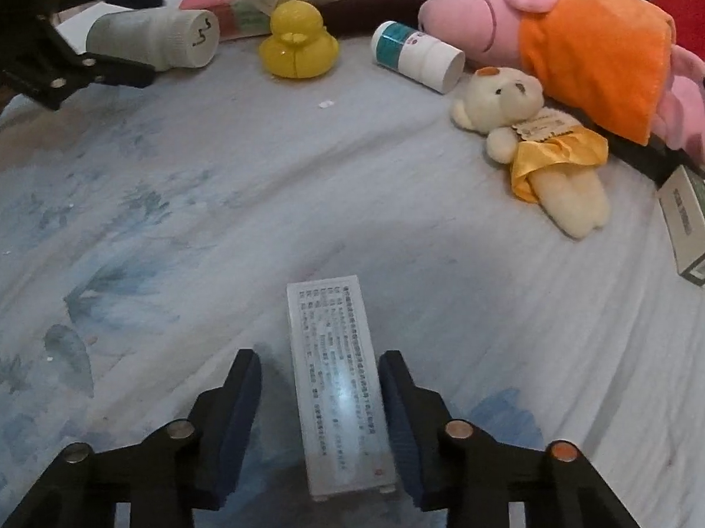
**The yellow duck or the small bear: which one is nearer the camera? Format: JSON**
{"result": "small bear"}

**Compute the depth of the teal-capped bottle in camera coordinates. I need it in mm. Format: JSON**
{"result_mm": 193}

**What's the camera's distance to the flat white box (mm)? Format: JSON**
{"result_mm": 106}

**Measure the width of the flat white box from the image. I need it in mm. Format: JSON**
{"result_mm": 26}

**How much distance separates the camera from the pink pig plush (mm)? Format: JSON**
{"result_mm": 143}

